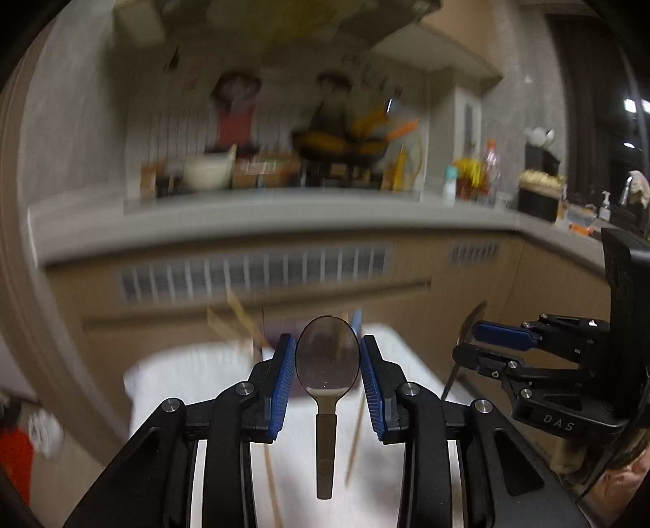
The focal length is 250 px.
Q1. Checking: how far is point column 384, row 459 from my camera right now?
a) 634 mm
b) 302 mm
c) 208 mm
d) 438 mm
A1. b) 302 mm

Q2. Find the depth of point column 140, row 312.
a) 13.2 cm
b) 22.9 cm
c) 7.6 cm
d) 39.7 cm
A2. d) 39.7 cm

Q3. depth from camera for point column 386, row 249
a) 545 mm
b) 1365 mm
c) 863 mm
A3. a) 545 mm

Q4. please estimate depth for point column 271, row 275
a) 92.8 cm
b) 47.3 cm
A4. b) 47.3 cm

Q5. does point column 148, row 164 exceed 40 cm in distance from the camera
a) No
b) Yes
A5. b) Yes

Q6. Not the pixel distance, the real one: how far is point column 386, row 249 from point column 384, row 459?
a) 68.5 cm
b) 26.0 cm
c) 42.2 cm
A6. c) 42.2 cm

